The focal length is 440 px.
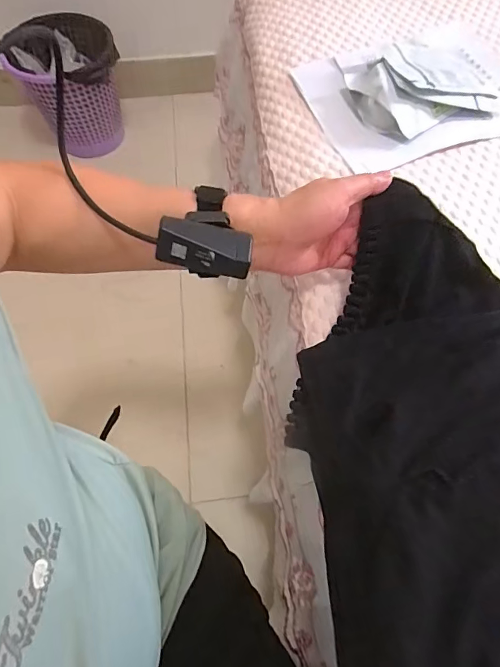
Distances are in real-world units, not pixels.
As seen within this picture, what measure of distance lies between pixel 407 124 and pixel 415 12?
247 mm

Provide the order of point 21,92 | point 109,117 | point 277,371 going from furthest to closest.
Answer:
1. point 21,92
2. point 109,117
3. point 277,371

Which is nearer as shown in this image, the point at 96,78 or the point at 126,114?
the point at 96,78

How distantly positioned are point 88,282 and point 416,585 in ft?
3.100

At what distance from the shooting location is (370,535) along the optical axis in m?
0.359

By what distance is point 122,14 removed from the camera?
1046 mm

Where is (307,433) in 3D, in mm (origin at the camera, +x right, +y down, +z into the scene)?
(53, 93, 405)

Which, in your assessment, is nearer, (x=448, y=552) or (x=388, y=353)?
(x=448, y=552)

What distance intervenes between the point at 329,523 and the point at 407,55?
0.577 metres

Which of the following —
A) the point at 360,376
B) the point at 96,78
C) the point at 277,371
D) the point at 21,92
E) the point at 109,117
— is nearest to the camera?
the point at 360,376

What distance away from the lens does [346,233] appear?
0.409 metres

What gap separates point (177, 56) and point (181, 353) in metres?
0.831

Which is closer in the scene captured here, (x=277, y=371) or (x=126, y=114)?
(x=277, y=371)

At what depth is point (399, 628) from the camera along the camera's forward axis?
12.79 inches

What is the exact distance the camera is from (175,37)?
112.1 centimetres

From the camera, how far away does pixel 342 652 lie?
12.78 inches

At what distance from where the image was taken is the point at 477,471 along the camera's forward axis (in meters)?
0.362

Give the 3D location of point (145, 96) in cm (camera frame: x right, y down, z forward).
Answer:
(-31.3, -71.1, 130.2)

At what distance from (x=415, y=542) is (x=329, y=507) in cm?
7.2

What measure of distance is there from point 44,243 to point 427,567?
0.391 meters

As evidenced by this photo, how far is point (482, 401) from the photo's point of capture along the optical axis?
0.387 m

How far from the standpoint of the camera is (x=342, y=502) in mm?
374

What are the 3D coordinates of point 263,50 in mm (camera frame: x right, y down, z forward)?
(20, -409, 623)
